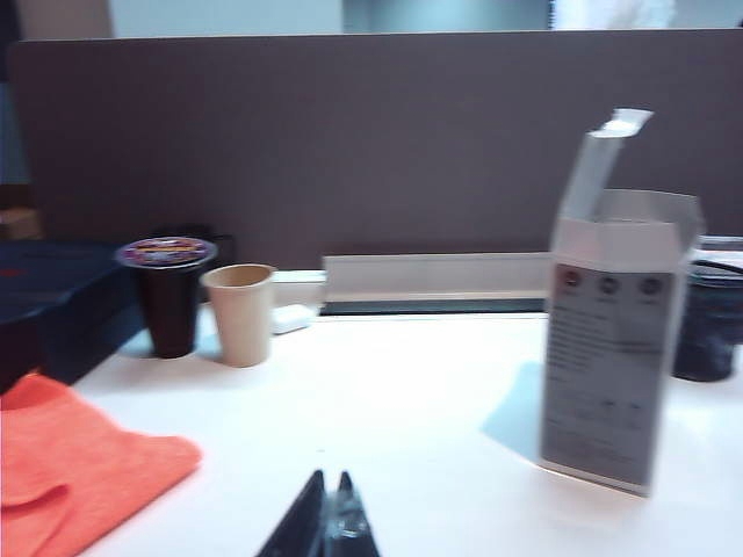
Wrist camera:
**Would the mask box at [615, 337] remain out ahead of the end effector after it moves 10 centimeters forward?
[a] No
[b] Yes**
b

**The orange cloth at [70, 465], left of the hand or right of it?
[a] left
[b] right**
a

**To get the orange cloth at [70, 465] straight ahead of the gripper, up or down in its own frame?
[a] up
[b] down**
b

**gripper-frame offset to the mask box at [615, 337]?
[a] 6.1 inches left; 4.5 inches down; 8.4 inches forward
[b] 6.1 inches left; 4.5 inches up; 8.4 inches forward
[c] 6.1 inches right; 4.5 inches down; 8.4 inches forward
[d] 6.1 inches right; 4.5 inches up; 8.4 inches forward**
c

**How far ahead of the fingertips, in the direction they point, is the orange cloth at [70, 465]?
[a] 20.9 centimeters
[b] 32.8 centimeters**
a

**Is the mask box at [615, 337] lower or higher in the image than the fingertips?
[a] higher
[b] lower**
a

